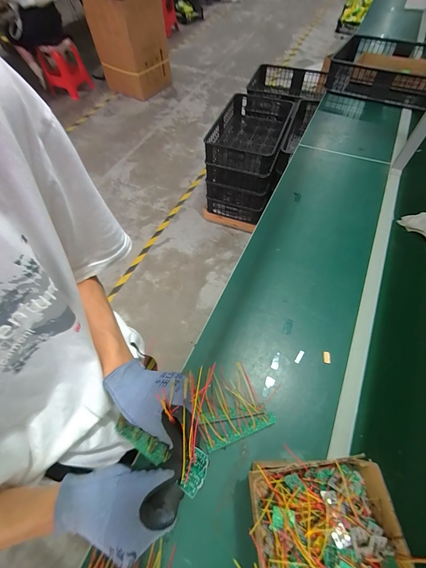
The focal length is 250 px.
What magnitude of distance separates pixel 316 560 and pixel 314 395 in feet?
1.024

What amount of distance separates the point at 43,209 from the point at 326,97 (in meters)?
1.824

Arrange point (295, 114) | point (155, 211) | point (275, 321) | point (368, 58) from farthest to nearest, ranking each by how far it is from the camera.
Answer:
point (155, 211), point (295, 114), point (368, 58), point (275, 321)

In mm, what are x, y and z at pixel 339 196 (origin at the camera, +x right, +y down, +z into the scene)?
(504, -348, 998)

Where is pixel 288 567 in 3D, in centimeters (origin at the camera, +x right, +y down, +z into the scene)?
(11.7, 43.8, 38.8)

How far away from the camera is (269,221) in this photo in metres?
1.011

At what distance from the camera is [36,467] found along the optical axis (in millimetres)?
324

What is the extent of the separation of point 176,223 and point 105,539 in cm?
186.3

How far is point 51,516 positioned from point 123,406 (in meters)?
0.122

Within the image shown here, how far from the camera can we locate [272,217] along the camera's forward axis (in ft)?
3.345

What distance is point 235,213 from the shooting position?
1.790 m

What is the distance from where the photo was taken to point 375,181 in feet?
3.331

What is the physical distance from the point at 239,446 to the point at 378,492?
10.86 inches

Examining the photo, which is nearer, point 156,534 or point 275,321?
point 156,534

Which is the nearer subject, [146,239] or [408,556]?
[408,556]

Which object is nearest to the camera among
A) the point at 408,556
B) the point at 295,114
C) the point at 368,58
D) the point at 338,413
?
the point at 408,556

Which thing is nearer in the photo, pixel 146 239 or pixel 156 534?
pixel 156 534

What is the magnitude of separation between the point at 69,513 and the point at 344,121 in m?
1.702

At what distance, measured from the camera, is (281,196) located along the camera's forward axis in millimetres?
1076

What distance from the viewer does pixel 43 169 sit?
245mm

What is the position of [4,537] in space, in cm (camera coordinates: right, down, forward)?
(-21.3, 25.8, 25.5)

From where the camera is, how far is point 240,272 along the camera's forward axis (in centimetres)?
88.5

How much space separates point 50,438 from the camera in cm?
33.8
